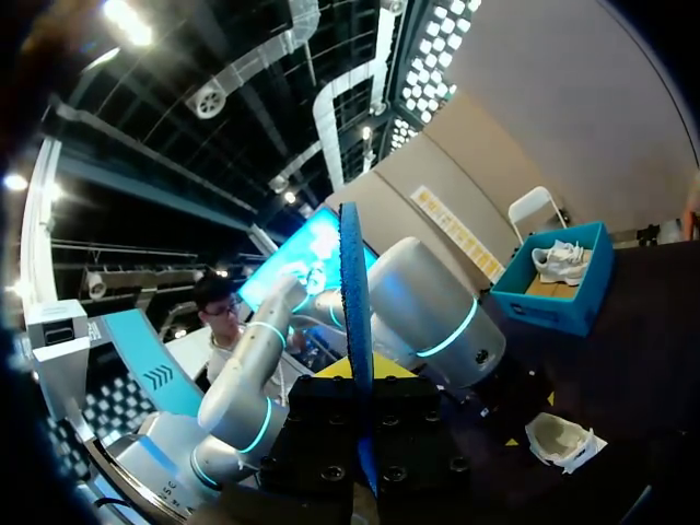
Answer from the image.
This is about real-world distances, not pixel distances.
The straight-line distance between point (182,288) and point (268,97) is 5.9 m.
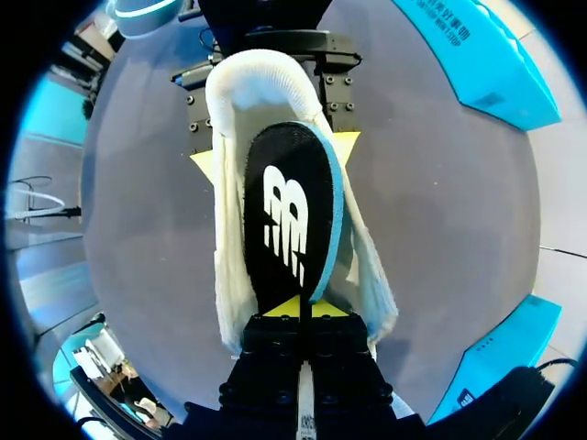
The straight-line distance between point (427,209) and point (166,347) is 0.4 m.
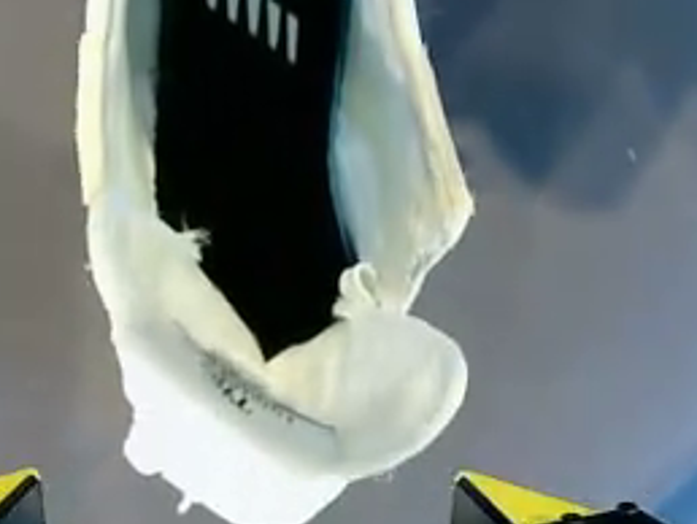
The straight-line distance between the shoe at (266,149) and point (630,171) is 0.2 m.
